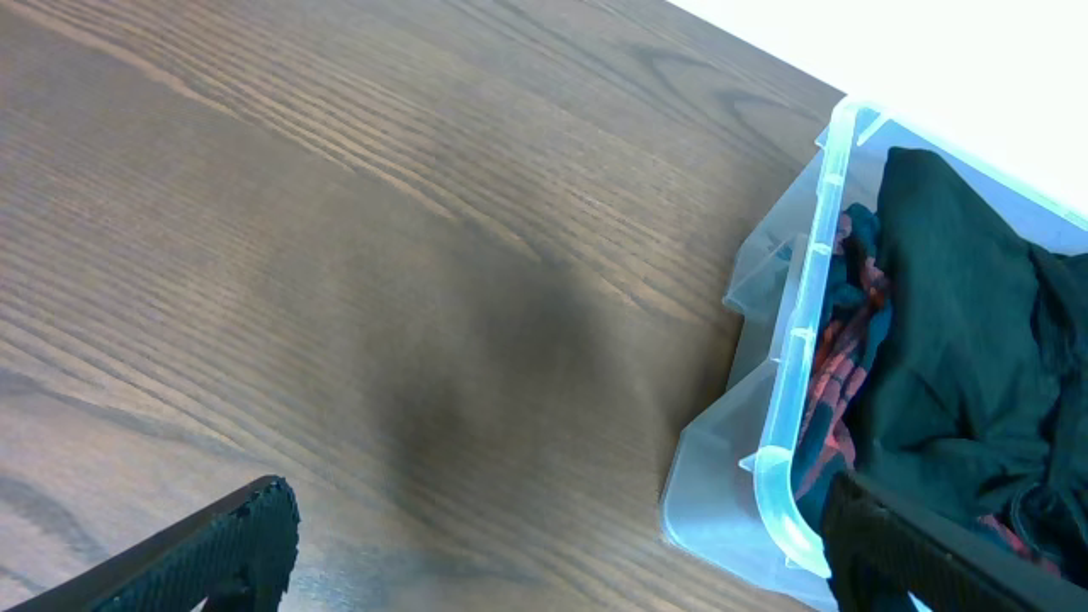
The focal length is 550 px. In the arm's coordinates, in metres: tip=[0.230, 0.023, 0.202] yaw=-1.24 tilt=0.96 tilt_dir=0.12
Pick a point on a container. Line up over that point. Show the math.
Container: pixel (731, 517)
Going straight down, the gripper lands at: (425, 559)
Gap right in the picture ≈ 0.130 m
Gap up in the picture ≈ 0.017 m
Picture right, in the arm's axes = (cos(yaw), sin(yaw)) = (cos(-1.24), sin(-1.24)) = (0.325, -0.946)
Picture up, in the arm's axes = (-sin(yaw), cos(yaw)) = (0.946, 0.325)
Move = gap right × picture right + gap up × picture up = 0.130 × (0.325, -0.946) + 0.017 × (0.946, 0.325) = (0.058, -0.117) m
Target = tip + move = (0.230, 0.023) + (0.058, -0.117) = (0.288, -0.094) m
Length of the move = √(0.058² + (-0.117)²) = 0.131 m
Lined up already (within 0.02 m)? 0.131 ≥ 0.02, so no
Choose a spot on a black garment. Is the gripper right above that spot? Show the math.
Black garment: pixel (964, 422)
Going straight down, the gripper lands at: (425, 559)
Gap right in the picture ≈ 0.220 m
Gap up in the picture ≈ 0.053 m
Picture right, in the arm's axes = (cos(yaw), sin(yaw)) = (cos(-1.24), sin(-1.24)) = (0.325, -0.946)
Picture up, in the arm's axes = (-sin(yaw), cos(yaw)) = (0.946, 0.325)
Move = gap right × picture right + gap up × picture up = 0.220 × (0.325, -0.946) + 0.053 × (0.946, 0.325) = (0.122, -0.191) m
Target = tip + move = (0.230, 0.023) + (0.122, -0.191) = (0.352, -0.168) m
Length of the move = √(0.122² + (-0.191)²) = 0.227 m
Lined up (within 0.02 m)? 0.227 ≥ 0.02, so no
